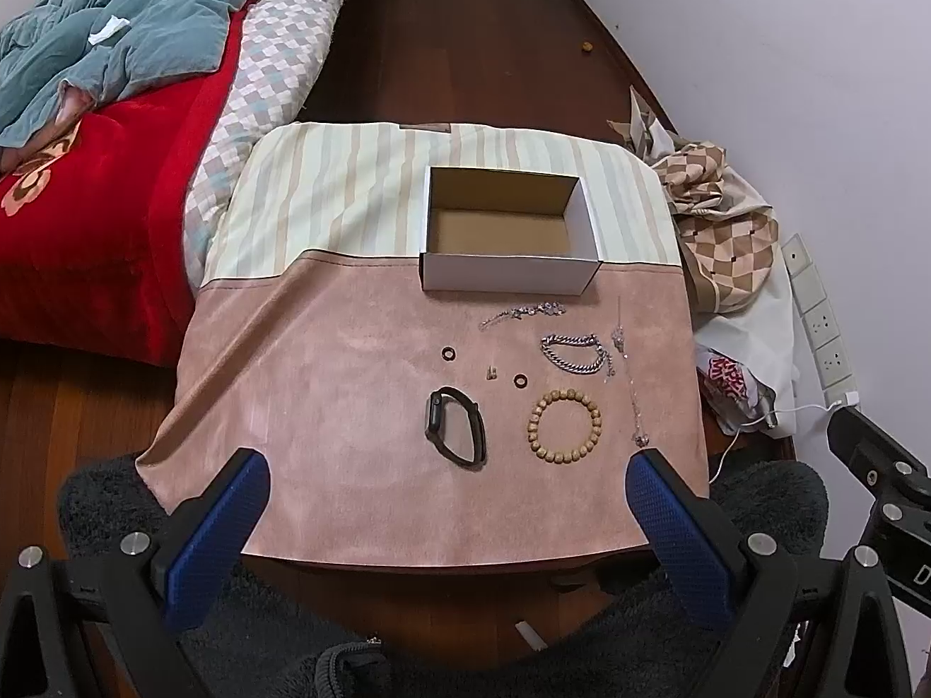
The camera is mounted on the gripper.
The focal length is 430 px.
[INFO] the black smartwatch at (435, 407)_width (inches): 2
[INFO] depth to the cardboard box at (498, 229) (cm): 50
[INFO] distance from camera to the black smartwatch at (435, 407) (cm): 39
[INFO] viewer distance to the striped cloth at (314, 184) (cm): 51
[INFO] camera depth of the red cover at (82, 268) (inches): 18
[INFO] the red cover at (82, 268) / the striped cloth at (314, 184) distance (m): 0.37
